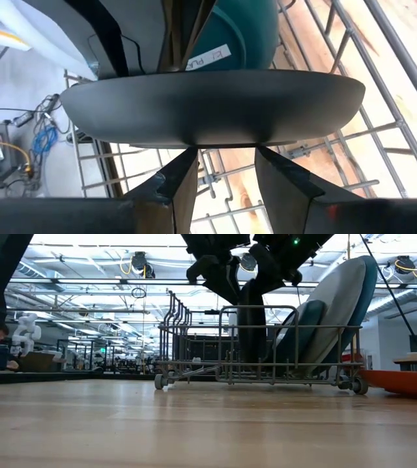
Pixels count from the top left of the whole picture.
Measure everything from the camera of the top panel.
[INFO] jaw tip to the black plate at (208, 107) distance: 0.042 metres
